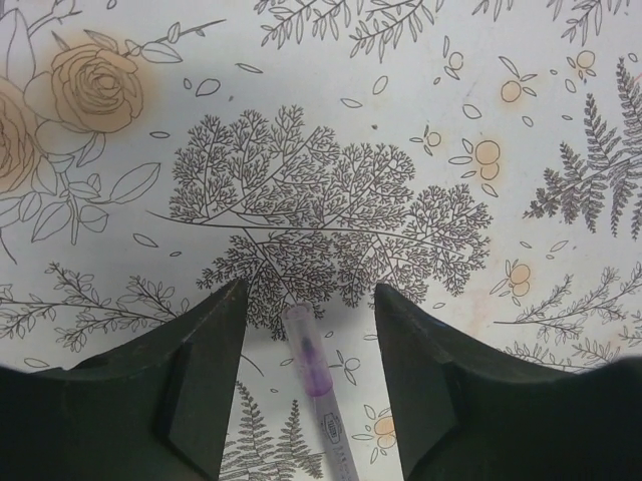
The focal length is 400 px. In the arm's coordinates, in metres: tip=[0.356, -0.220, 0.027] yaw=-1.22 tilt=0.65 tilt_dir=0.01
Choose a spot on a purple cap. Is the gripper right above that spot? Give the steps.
Purple cap: pixel (305, 351)
Spot straight below the gripper: (305, 284)
Gap right in the picture ≈ -0.002 m
Gap up in the picture ≈ -0.025 m
Picture right, in the arm's axes = (cos(yaw), sin(yaw)) = (cos(-1.22), sin(-1.22)) = (0.344, -0.939)
Picture up, in the arm's axes = (-sin(yaw), cos(yaw)) = (0.939, 0.344)
Move = gap right · picture right + gap up · picture up = -0.002 · (0.344, -0.939) + (-0.025) · (0.939, 0.344) = (-0.024, -0.007) m
Target = tip + move = (0.356, -0.220) + (-0.024, -0.007) = (0.332, -0.227) m
Length of the move = √((-0.024)² + (-0.007)²) = 0.025 m
Lined up (within 0.02 m)? 0.025 ≥ 0.02, so no
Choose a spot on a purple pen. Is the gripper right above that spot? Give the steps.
Purple pen: pixel (319, 386)
Spot straight below the gripper: (305, 284)
Gap right in the picture ≈ 0.004 m
Gap up in the picture ≈ -0.041 m
Picture right, in the arm's axes = (cos(yaw), sin(yaw)) = (cos(-1.22), sin(-1.22)) = (0.344, -0.939)
Picture up, in the arm's axes = (-sin(yaw), cos(yaw)) = (0.939, 0.344)
Move = gap right · picture right + gap up · picture up = 0.004 · (0.344, -0.939) + (-0.041) · (0.939, 0.344) = (-0.037, -0.018) m
Target = tip + move = (0.356, -0.220) + (-0.037, -0.018) = (0.319, -0.238) m
Length of the move = √((-0.037)² + (-0.018)²) = 0.041 m
Lined up (within 0.02 m)? 0.041 ≥ 0.02, so no
